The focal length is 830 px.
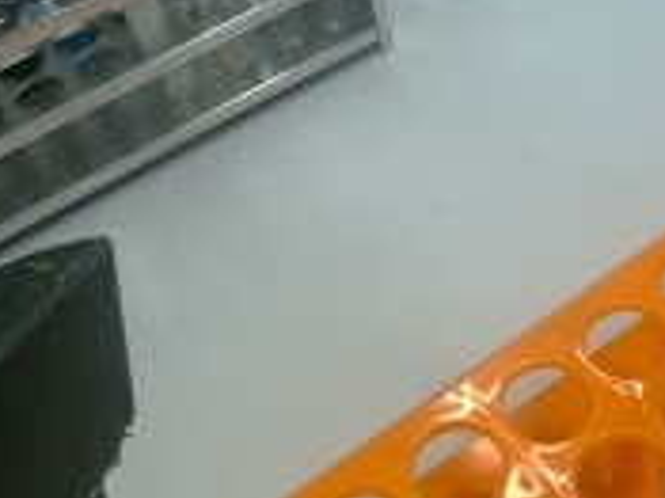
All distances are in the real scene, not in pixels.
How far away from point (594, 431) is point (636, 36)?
0.213 meters

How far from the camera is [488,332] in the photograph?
235mm

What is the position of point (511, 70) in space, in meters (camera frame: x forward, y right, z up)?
(0.319, 0.070, 0.069)

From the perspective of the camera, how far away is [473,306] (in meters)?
0.243

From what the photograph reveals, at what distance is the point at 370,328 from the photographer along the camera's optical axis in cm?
24.7

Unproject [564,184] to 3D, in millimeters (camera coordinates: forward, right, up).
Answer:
(270, 78, 21)

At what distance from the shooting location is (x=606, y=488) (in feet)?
0.482

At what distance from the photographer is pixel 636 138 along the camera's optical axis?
27.7 centimetres

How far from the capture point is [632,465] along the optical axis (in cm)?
14.8

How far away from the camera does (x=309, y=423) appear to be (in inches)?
9.02

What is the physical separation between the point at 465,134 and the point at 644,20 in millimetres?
93

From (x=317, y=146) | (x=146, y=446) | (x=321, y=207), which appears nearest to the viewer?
(x=146, y=446)

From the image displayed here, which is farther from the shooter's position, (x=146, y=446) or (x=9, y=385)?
(x=146, y=446)

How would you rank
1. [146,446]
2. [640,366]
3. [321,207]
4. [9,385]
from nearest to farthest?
[9,385] < [640,366] < [146,446] < [321,207]

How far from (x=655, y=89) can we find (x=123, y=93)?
19.1cm

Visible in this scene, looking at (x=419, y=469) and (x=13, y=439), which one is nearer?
(x=13, y=439)

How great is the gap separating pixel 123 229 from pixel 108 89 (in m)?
0.050

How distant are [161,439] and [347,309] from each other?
0.066 meters

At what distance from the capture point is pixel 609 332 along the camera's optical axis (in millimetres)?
177

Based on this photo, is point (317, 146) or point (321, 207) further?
point (317, 146)

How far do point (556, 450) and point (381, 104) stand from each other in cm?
19.7

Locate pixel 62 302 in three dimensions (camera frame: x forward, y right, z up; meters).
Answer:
(0.085, -0.027, -0.005)

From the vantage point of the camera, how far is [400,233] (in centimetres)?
27.2
